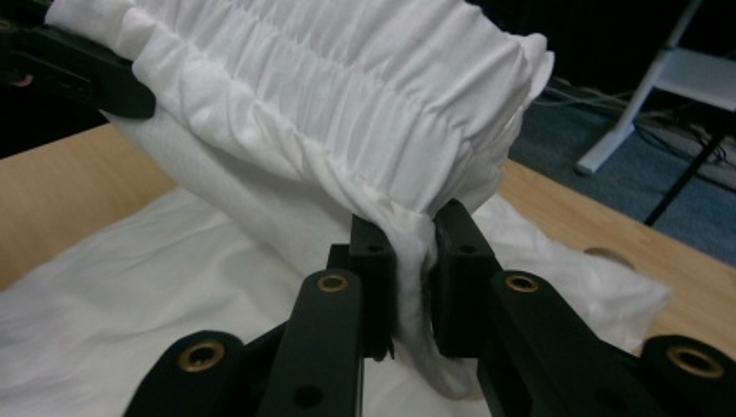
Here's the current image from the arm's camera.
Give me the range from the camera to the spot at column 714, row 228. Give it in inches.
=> 48.6 inches.
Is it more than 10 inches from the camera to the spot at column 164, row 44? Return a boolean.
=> False
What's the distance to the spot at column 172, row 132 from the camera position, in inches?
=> I'd estimate 5.5 inches.
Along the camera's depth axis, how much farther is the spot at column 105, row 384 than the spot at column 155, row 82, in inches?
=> Close to 4.6 inches.
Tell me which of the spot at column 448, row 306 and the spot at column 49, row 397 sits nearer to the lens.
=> The spot at column 448, row 306, by the look of it.
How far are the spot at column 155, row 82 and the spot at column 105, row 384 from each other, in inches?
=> About 8.8 inches.
